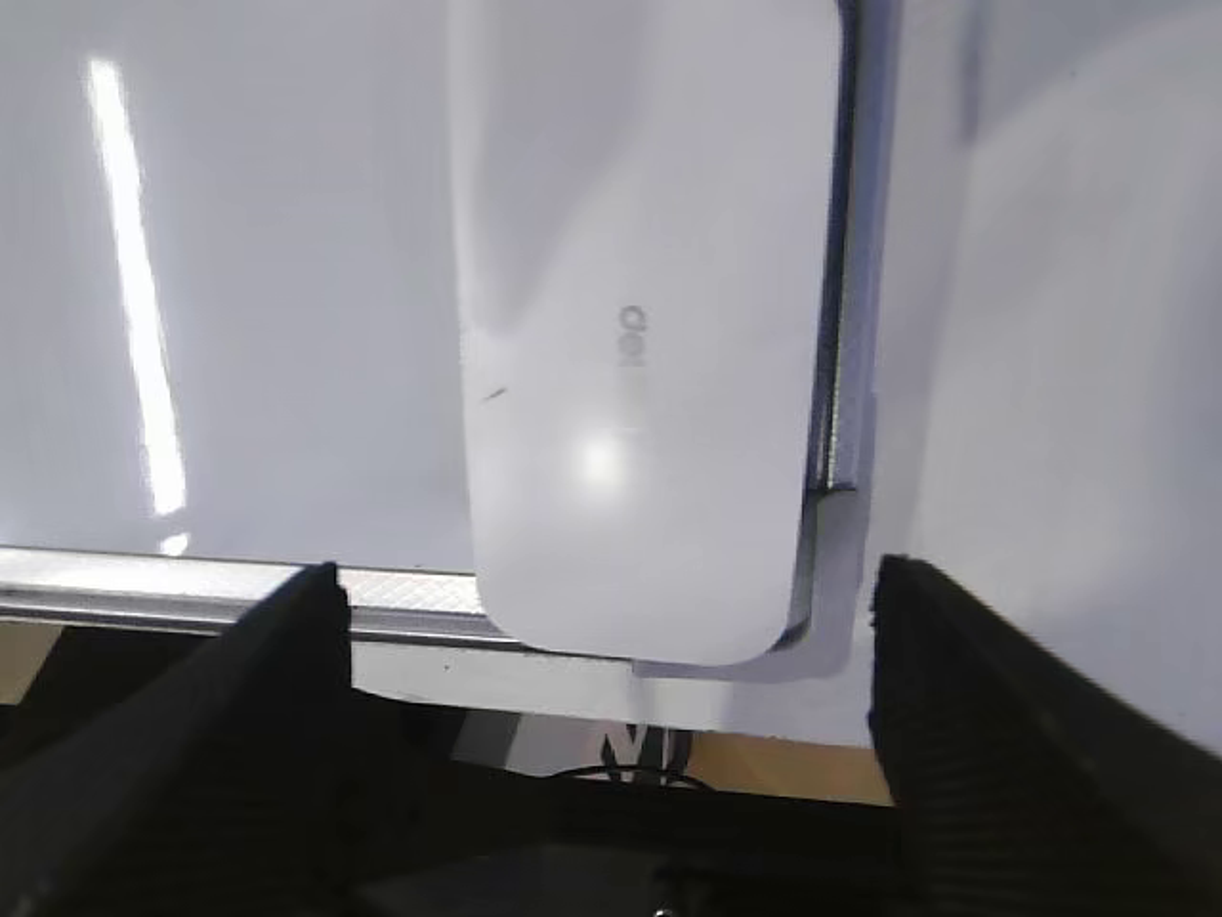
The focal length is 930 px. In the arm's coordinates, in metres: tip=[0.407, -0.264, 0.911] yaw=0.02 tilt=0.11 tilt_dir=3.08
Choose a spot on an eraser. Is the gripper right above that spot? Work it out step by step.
Eraser: at (642, 325)
Where the gripper would land: (630, 456)
Gap right in the picture: about 0.001 m
Gap up in the picture: about 0.024 m
Picture right, in the arm's axes = (cos(yaw), sin(yaw)) = (cos(0.02), sin(0.02)) = (1.000, 0.020)
Picture up, in the arm's axes = (-sin(yaw), cos(yaw)) = (-0.020, 1.000)
Move = gap right * picture right + gap up * picture up = 0.001 * (1.000, 0.020) + 0.024 * (-0.020, 1.000) = (0.001, 0.024) m
Target = tip + move = (0.407, -0.264) + (0.001, 0.024) = (0.408, -0.240) m
Length of the move = sqrt(0.001^2 + 0.024^2) = 0.024 m
Lined up (within 0.02 m)? 0.024 >= 0.02, so no
